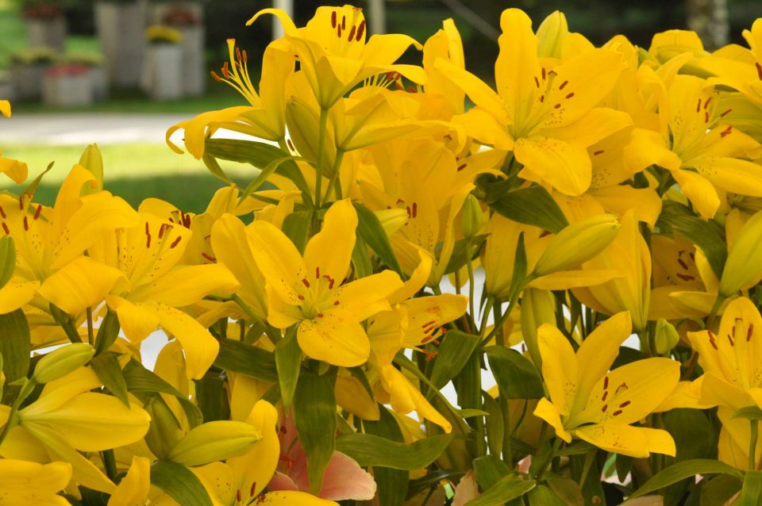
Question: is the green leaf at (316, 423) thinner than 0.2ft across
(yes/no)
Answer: yes

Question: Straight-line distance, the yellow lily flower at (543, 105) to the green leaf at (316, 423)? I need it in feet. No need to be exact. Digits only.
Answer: 1

